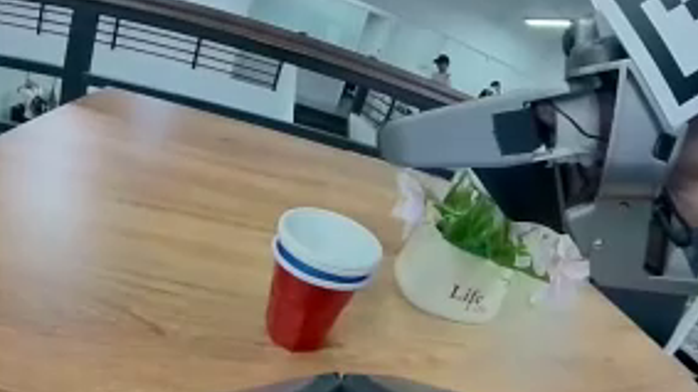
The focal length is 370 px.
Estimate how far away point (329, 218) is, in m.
0.291
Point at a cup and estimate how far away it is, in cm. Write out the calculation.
Position in the image: (341, 245)
Edges: (277, 344), (341, 216)
Apparent size = sqrt((341 - 277)^2 + (344 - 216)^2) = 143 px
Real size ≈ 11.0 cm
Depth = focal length * real size / apparent size = 370 * 11.0 / 143 = 28.5 cm
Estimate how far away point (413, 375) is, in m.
0.290
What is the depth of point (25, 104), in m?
4.065
